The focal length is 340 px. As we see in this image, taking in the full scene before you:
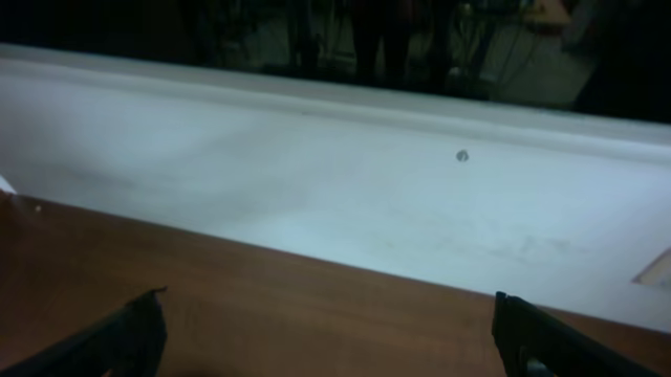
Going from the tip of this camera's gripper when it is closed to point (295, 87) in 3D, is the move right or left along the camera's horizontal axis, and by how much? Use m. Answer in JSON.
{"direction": "left", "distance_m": 0.057}

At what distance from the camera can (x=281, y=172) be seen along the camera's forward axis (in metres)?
0.60

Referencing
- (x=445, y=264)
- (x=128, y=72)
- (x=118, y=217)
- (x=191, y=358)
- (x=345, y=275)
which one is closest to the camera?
(x=128, y=72)

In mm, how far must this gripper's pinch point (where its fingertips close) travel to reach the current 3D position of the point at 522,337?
48

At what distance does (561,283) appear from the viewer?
62.8 cm

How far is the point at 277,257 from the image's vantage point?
0.76 m

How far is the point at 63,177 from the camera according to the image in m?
0.79

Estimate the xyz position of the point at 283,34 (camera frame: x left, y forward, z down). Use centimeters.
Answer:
(7.9, 54.5, -24.7)

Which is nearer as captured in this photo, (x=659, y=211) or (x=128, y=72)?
(x=659, y=211)

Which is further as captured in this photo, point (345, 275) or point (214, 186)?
point (345, 275)

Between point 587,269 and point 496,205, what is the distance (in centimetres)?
22.2

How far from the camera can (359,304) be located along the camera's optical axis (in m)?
0.68

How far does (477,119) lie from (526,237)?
24.9cm

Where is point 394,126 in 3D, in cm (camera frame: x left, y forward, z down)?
(-9.0, 49.2, -8.9)

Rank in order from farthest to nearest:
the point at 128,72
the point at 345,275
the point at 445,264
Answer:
the point at 345,275
the point at 445,264
the point at 128,72

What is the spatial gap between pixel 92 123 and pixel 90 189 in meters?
0.23

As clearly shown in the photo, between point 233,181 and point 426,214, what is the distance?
0.36 m

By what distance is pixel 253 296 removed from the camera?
2.256 feet

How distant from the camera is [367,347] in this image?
0.62m

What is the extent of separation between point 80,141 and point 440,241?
0.74 meters

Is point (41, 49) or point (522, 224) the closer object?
point (522, 224)

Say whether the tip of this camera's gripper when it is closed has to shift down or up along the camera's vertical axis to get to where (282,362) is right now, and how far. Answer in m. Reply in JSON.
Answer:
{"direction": "down", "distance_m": 0.275}

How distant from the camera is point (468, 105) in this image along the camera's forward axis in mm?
471

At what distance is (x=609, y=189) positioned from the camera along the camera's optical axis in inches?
18.68

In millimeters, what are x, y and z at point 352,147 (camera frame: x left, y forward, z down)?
(-32, 532, -63)

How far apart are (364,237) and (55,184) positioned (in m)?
0.76

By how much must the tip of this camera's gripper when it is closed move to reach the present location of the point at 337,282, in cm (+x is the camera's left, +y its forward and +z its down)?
(-1.0, 62.3, 16.5)
